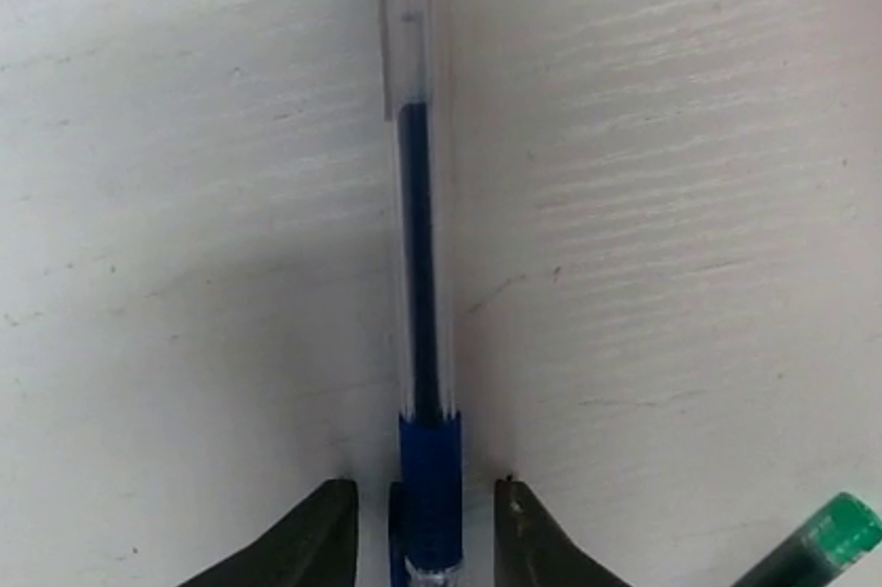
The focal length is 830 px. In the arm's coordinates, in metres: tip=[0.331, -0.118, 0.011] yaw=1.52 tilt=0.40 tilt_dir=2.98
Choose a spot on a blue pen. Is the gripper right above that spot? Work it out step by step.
Blue pen: pixel (429, 497)
Where the gripper would land: (422, 498)
Gap right in the image ≈ 0.002 m
Gap up in the image ≈ 0.004 m
Image right, in the arm's axes = (cos(yaw), sin(yaw)) = (cos(1.52), sin(1.52)) = (0.051, 0.999)
Image up, in the arm's axes = (-sin(yaw), cos(yaw)) = (-0.999, 0.051)
Move = gap right × image right + gap up × image up = 0.002 × (0.051, 0.999) + 0.004 × (-0.999, 0.051) = (-0.004, 0.002) m
New position = tip + move = (0.331, -0.118) + (-0.004, 0.002) = (0.327, -0.116) m
Length of the move = √((-0.004)² + 0.002²) = 0.004 m
Lined up (within 0.02 m)? 0.004 < 0.02, so yes
